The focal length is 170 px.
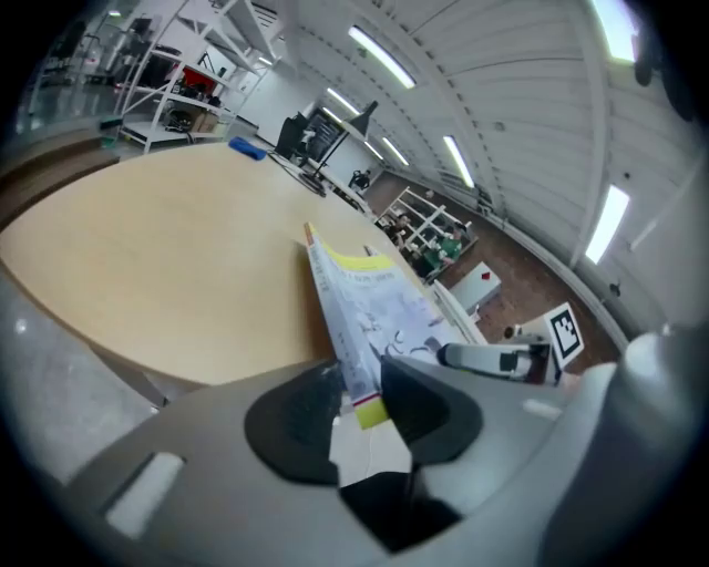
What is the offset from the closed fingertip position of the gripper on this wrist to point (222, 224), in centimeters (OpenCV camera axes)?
(-16.7, -11.5, 5.4)

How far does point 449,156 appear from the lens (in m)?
3.117

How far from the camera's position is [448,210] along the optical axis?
14.221 ft

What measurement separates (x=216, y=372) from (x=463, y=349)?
0.200 meters

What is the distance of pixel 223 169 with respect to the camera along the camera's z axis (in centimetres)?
25.2

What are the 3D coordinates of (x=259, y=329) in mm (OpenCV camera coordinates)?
(-75, 42, 117)

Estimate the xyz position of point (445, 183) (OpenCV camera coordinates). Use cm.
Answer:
(243.7, -252.0, 386.1)

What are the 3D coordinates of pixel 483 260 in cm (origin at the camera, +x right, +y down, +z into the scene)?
(282.7, -34.3, 316.8)

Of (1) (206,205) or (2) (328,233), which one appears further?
(2) (328,233)

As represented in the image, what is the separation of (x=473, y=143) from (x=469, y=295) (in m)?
2.570

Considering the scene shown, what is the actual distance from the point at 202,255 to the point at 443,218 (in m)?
4.903

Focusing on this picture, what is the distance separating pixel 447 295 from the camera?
1.518 meters

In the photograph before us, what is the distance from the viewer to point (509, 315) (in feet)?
7.932

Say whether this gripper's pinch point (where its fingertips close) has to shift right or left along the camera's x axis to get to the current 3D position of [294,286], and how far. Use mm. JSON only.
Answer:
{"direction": "left", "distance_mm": 77}

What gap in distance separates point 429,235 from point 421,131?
2.578m

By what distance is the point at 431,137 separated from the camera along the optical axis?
298.5 cm

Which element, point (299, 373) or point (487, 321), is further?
point (487, 321)

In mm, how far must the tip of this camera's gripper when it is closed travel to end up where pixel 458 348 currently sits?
101

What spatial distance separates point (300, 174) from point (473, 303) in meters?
3.088

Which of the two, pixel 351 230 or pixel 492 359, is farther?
pixel 351 230

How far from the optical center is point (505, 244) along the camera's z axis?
9.436 ft

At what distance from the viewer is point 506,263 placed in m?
2.761

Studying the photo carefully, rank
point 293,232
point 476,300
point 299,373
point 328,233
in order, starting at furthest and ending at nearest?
point 476,300 → point 328,233 → point 293,232 → point 299,373

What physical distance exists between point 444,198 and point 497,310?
3639 millimetres

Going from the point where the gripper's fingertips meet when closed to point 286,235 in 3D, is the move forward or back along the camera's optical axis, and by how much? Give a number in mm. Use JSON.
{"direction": "forward", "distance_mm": 143}

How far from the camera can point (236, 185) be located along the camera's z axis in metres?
0.251

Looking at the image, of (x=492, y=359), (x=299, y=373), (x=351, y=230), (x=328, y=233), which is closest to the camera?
(x=299, y=373)
